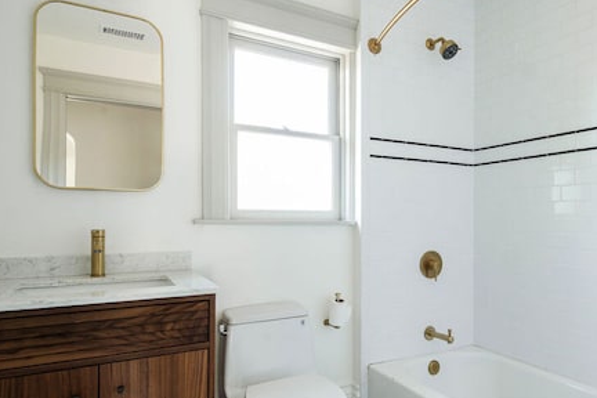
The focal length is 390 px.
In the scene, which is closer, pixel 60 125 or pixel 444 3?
pixel 60 125

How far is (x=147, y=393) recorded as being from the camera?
4.43 feet

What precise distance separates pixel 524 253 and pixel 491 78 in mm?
1127

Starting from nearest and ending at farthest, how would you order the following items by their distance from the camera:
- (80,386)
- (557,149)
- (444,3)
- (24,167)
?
1. (80,386)
2. (24,167)
3. (557,149)
4. (444,3)

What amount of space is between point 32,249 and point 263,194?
100 cm

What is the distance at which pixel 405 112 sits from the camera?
2343 millimetres

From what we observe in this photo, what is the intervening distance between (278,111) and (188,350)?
1.32 m

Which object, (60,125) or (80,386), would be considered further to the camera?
(60,125)

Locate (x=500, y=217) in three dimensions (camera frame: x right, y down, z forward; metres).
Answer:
(1.27, 0.12, 2.34)

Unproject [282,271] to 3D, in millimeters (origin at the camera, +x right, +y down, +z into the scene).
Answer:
(-74, 381, 2060)

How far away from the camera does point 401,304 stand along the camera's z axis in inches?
89.2

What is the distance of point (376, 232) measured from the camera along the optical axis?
7.27 ft

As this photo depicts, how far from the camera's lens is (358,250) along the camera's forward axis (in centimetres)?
218

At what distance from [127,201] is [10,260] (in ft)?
1.52

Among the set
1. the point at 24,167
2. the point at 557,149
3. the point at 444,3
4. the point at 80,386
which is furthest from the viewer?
the point at 444,3

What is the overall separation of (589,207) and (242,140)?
1808 mm

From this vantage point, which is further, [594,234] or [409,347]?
[409,347]

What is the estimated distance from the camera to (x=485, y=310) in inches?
95.0

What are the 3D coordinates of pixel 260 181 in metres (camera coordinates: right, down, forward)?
(-0.19, -0.09, 2.13)

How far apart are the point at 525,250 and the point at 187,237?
1871 millimetres

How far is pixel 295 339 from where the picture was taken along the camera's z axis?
1.86 meters

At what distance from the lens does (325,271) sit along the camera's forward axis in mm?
2161

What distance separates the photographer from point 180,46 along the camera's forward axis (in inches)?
75.5
